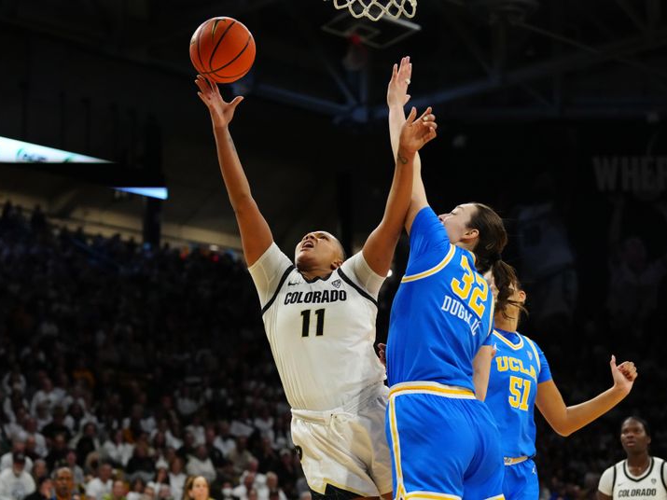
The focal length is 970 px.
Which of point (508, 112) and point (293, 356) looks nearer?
point (293, 356)

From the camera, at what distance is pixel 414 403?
3634 millimetres

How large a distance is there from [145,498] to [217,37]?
869 cm

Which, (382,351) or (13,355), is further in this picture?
(13,355)

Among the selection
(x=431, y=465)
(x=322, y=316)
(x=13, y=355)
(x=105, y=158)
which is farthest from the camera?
(x=105, y=158)

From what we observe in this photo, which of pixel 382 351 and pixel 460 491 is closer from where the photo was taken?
pixel 460 491

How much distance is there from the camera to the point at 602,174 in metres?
22.6

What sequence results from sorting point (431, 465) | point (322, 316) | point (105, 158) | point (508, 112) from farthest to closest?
point (508, 112), point (105, 158), point (322, 316), point (431, 465)

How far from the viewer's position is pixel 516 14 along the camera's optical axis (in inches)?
748

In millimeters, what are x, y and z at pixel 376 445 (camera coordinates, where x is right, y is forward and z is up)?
(182, 4100, -828)

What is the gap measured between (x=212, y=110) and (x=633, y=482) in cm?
530

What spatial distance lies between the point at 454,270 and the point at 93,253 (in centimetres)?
1808

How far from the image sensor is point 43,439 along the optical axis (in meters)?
13.4

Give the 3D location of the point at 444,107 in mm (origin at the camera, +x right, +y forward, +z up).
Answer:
(2900, 25315, 3716)

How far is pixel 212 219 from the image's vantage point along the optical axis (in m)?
26.0

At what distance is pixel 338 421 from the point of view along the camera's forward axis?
4133 mm

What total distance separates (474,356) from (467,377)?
18 centimetres

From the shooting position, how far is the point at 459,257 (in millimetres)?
3871

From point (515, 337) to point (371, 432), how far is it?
52.2 inches

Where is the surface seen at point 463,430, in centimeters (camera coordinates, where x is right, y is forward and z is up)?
(48, 357, -67)

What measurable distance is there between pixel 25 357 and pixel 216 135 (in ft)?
40.7

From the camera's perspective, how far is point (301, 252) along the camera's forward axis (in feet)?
14.6

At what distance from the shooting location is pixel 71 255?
20.1 metres
